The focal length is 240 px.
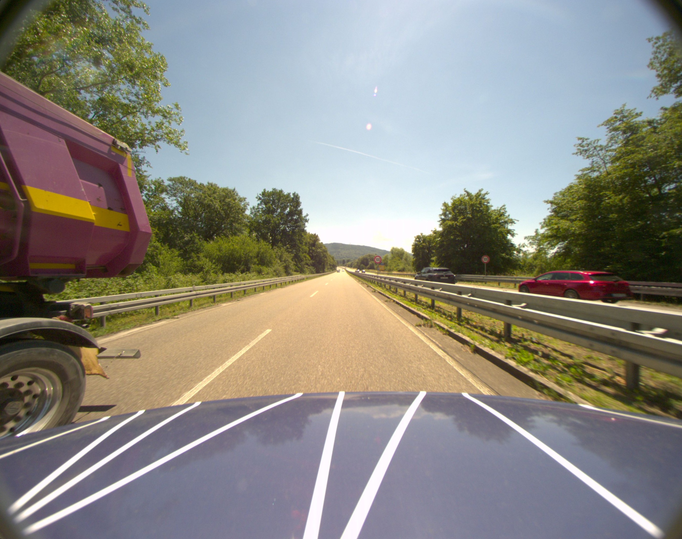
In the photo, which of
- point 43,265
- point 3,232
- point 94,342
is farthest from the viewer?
point 94,342

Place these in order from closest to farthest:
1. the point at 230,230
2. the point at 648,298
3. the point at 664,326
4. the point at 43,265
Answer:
the point at 43,265 → the point at 664,326 → the point at 648,298 → the point at 230,230

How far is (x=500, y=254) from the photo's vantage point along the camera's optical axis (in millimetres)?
29283

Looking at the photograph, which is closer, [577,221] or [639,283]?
[639,283]

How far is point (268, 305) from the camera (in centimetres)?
1170

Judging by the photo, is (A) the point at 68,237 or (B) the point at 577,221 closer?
(A) the point at 68,237

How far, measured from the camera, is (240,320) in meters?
8.22

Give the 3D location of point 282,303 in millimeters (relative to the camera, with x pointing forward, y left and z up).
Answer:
(12266, 3087, -1618)

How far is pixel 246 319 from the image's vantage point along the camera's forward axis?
27.6 feet

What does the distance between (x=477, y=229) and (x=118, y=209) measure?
36289 millimetres

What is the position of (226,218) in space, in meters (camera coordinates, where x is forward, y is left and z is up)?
(52.17, 25.23, 11.72)

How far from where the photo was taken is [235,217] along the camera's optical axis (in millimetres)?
46374

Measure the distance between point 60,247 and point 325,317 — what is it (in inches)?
263

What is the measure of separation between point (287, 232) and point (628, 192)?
53.7 m

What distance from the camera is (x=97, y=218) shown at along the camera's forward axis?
2565mm

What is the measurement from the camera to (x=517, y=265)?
1213 inches

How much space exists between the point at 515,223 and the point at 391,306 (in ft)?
106

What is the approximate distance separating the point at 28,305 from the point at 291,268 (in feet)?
133

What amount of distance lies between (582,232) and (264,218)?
63.1 metres

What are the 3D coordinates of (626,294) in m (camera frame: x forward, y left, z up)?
(8.31, -9.85, -0.79)

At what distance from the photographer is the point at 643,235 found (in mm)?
12985

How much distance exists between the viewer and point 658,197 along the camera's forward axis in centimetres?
1398

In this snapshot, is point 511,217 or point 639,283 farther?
point 511,217
